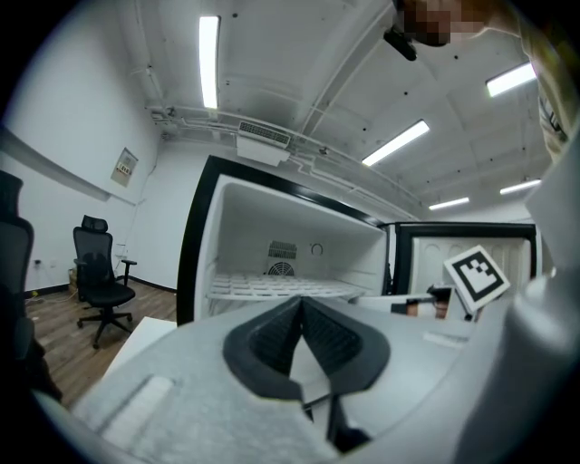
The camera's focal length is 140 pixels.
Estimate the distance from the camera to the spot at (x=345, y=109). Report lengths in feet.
5.9
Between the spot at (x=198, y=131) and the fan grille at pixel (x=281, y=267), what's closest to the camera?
fan grille at pixel (x=281, y=267)
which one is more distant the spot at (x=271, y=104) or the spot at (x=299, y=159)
spot at (x=299, y=159)
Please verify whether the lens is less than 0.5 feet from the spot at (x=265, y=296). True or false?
False.
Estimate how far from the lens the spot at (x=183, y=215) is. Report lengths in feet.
7.0
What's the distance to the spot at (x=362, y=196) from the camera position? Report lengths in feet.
10.7
